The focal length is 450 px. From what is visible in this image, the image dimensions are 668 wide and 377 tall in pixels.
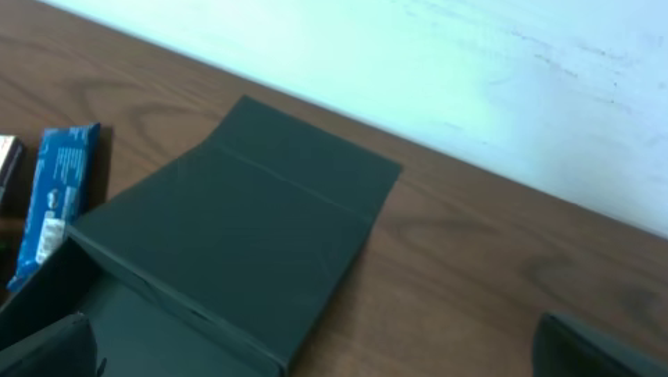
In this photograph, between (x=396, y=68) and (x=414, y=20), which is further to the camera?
(x=396, y=68)

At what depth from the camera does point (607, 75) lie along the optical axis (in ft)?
1.245

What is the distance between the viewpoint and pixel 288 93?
0.539 metres

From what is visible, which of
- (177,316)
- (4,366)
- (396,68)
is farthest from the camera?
(396,68)

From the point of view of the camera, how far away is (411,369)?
38.2 cm

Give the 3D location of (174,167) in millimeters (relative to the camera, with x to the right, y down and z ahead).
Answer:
(-157, -20, 433)

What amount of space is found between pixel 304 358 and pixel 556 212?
11.41 inches

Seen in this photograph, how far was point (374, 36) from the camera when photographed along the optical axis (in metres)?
0.440

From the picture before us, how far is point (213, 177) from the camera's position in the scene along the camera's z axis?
0.439m

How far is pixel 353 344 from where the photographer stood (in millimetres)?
389

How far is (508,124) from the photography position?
453 mm

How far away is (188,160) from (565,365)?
41.6 cm

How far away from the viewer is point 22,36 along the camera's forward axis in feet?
1.807

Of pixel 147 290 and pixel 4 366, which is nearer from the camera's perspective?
pixel 4 366

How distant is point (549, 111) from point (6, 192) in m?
0.507

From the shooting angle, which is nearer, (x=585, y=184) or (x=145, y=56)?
(x=585, y=184)

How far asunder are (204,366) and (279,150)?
0.738ft

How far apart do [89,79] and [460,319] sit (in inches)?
19.14

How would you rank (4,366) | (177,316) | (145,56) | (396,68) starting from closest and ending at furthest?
(4,366)
(177,316)
(396,68)
(145,56)

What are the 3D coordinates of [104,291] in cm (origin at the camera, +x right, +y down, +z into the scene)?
(-20.7, 9.3, 39.4)

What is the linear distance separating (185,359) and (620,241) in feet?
1.388

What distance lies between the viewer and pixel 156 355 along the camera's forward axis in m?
0.370

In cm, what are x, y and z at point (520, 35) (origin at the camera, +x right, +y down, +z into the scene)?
(15.5, -12.7, 38.3)
